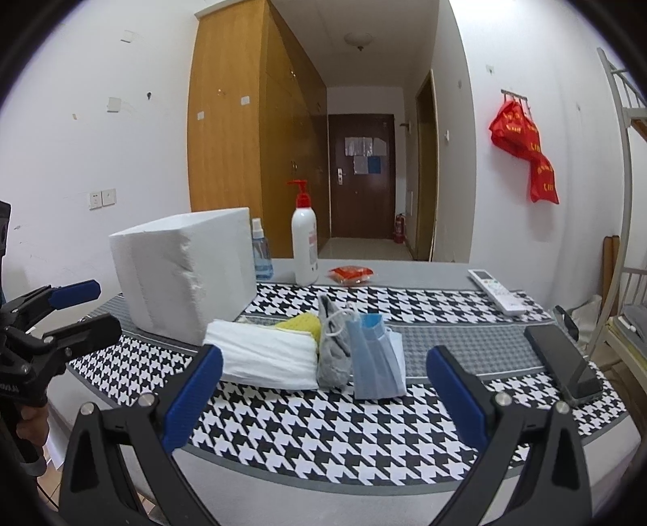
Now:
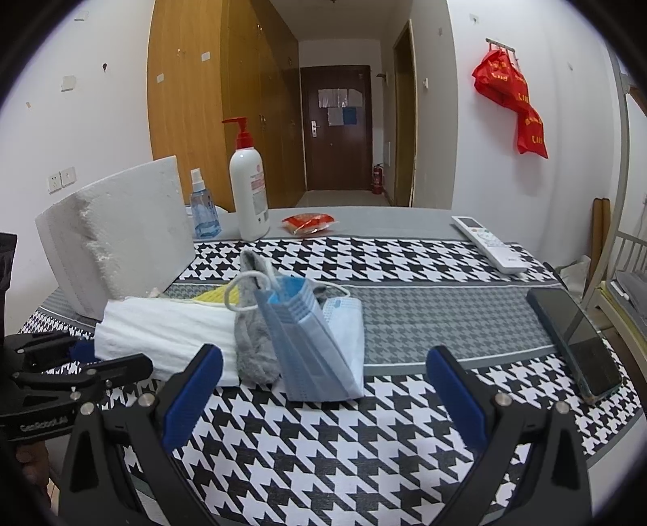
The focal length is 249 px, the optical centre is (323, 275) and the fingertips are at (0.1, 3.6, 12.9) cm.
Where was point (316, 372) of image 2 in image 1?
[382, 373]
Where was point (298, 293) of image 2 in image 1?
[378, 323]
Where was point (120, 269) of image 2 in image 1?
[206, 297]
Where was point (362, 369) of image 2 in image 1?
[405, 379]
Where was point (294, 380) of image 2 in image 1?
[362, 383]
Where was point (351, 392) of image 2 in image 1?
[400, 390]
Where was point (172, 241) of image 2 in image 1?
[242, 279]
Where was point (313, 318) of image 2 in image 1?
[385, 337]
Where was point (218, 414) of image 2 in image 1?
[302, 409]
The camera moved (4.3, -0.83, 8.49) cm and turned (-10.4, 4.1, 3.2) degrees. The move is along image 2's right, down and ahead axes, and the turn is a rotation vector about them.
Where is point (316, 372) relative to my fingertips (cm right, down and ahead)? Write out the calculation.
In image 1: (382, 373)
Lens distortion: too large to triangulate
Depth by eye ≈ 13.0 cm
Right of the camera ≈ -0.4 cm
Down from the camera ≈ 5.3 cm
From the fingertips = (right, down, depth) − fingertips = (-0.4, 5.3, 13.0) − (0.1, 3.6, 12.9) = (-0.5, 1.7, 0.1) cm
Between the fingers? maybe
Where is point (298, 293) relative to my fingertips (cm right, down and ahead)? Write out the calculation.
In image 1: (378, 323)
Lens distortion: small
With the camera's turn undone = (378, 323) rotated by (10.4, -4.1, -3.2) degrees = (360, 274)
Shift in x = 360 − 298 = 62 px
Pixels from centre = 360 − 323 = 37 px
Depth = (focal length × move right − pixels from centre × move ahead) ÷ shift = (249 × 4.3 − 37 × 8.49) ÷ 62 = (1070.7 − 314.13) ÷ 62 = 756.57 ÷ 62 = 12.2 cm
Right of the camera = (x − centre x) × depth ÷ focal length = (298 − 323) × 12.2 ÷ 249 = -1.2 cm
Down from the camera = (y − centre y) × depth ÷ focal length = (293 − 275) × 12.2 ÷ 249 = 0.9 cm
From the fingertips = (right, down, depth) − fingertips = (-1.2, 0.9, 12.2) − (0.1, 3.6, 12.9) = (-1.3, -2.7, -0.7) cm
Between the fingers? no
